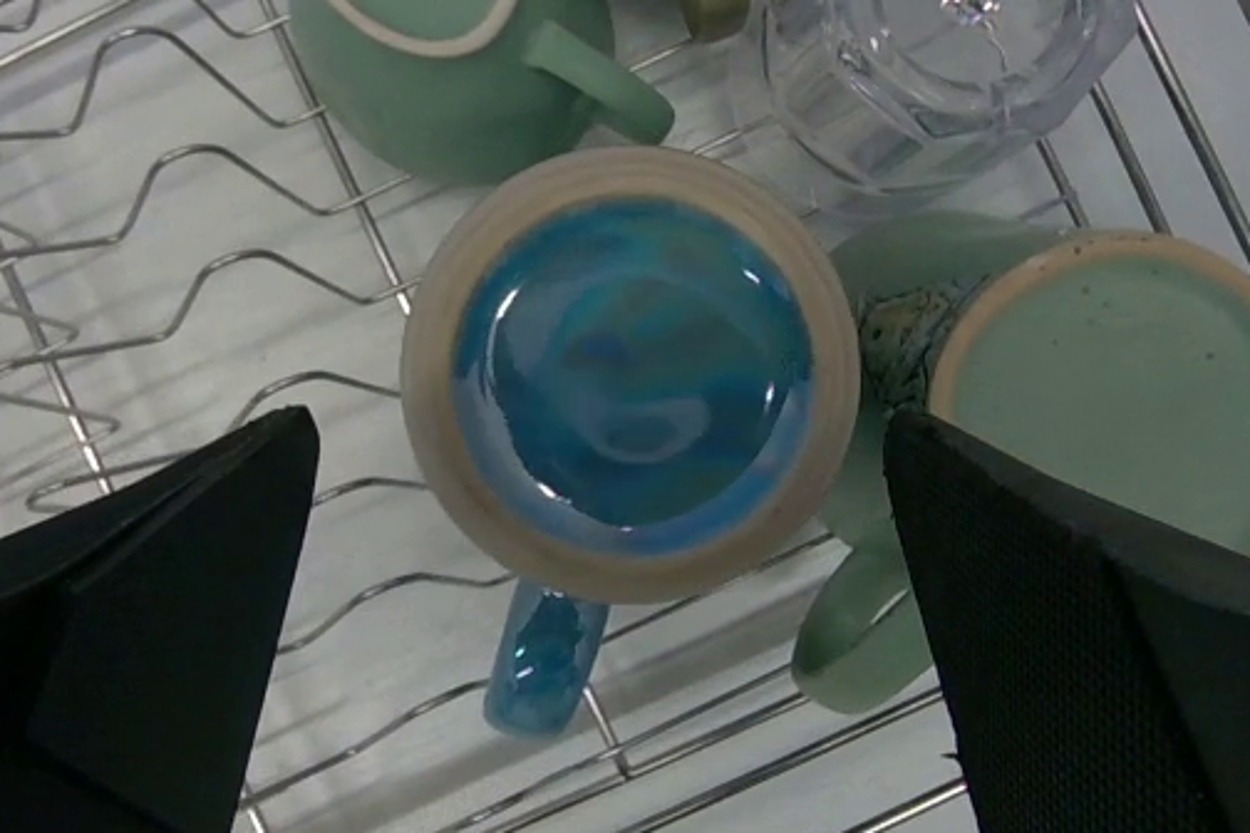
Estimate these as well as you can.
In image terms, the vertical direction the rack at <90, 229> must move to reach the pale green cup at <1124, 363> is down.
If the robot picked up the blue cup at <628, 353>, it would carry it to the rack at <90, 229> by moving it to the left in the frame.
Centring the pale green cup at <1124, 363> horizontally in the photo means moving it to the left.
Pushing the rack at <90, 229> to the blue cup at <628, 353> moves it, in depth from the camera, closer
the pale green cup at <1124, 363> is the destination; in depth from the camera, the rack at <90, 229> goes closer
